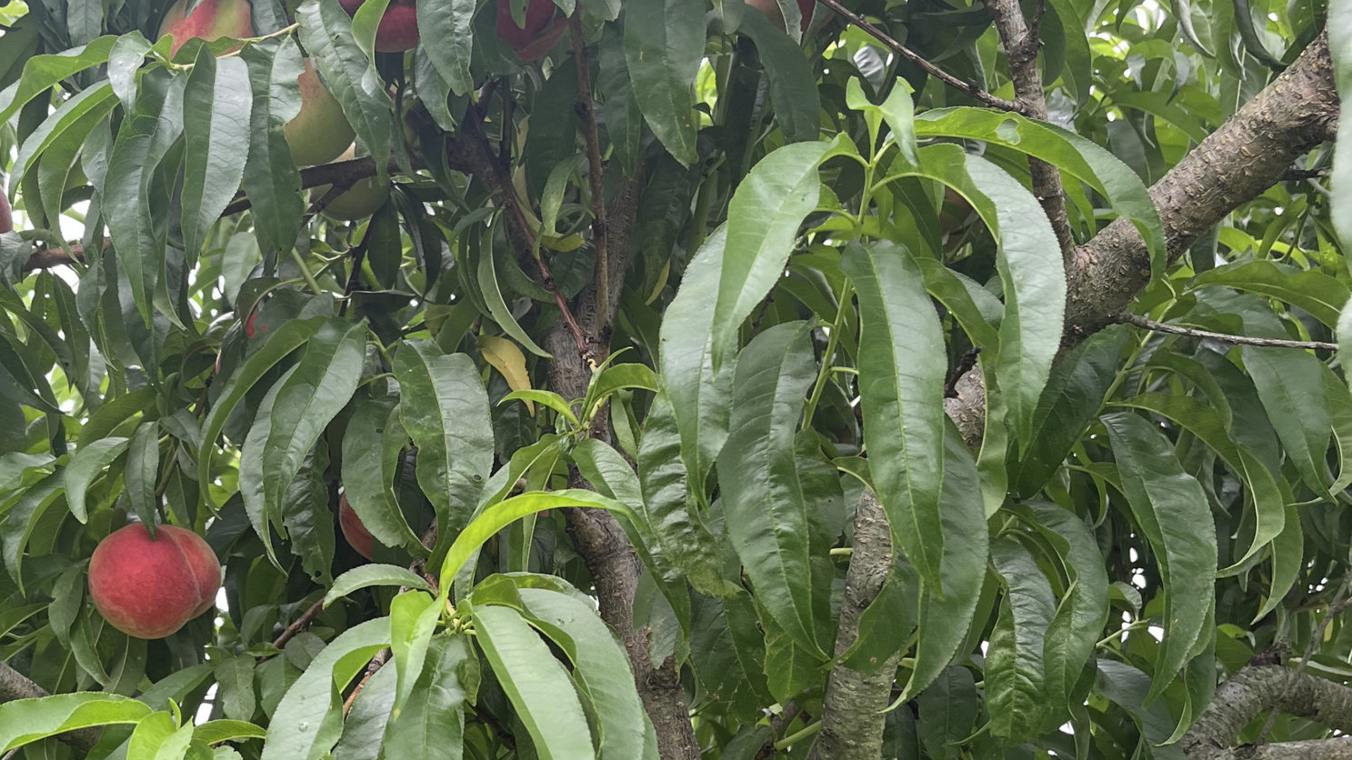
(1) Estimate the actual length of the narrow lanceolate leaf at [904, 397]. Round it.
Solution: 12 centimetres
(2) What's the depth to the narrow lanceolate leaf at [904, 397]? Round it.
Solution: 73 centimetres
